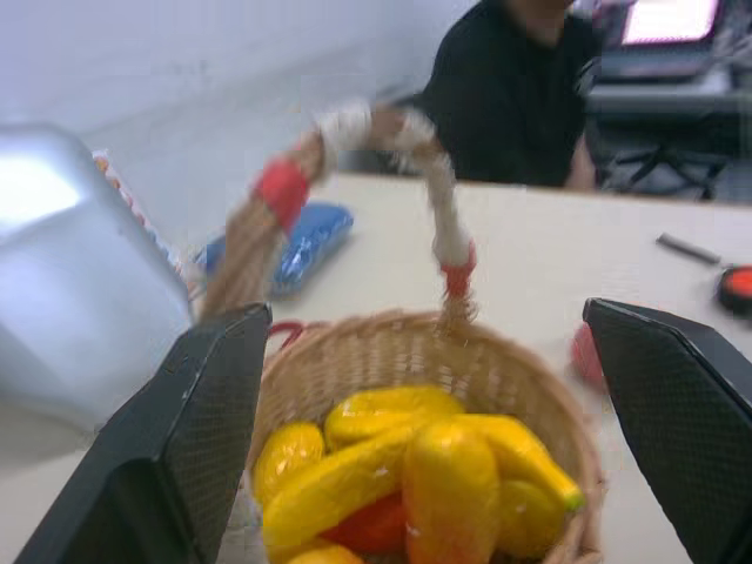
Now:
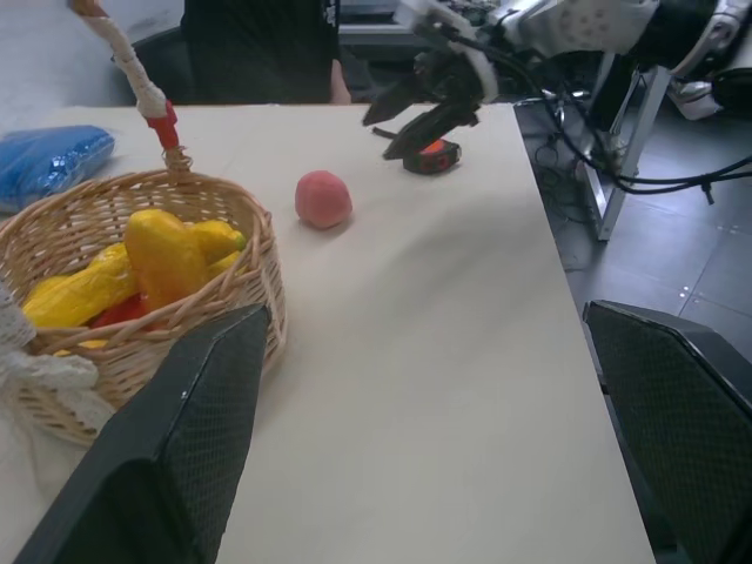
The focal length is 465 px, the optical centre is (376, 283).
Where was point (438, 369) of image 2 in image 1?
out of view
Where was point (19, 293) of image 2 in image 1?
[253, 445]
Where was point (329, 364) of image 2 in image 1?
out of view
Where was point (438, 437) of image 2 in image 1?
out of view
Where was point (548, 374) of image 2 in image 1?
out of view
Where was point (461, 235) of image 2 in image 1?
out of view
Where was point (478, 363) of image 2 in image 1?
out of view
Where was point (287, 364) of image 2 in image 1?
out of view
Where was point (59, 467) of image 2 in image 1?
out of view
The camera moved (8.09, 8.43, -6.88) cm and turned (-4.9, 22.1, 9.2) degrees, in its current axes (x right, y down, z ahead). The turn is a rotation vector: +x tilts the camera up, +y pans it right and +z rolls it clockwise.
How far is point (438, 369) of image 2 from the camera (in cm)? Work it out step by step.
Match in image 1: out of view, so can't triangulate
Depth by eye ≈ 33.4 cm
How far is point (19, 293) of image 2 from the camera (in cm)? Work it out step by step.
Match in image 1: (253, 445)
Lens distortion: small
Corrected for the turn = (253, 445) rotated by (4.9, -22.1, -9.2) degrees = (68, 463)
Parallax in y = 463 - 293 = 170 px
Pixels from centre = 463 - 283 = 180 px
Depth = (focal length · move down - pixels from centre · move ahead) / parallax = (465 · 8.43 - 180 · (-6.88)) / 170 = (3919.95 - (-1238.4)) / 170 = 5158.35 / 170 = 30.3 cm
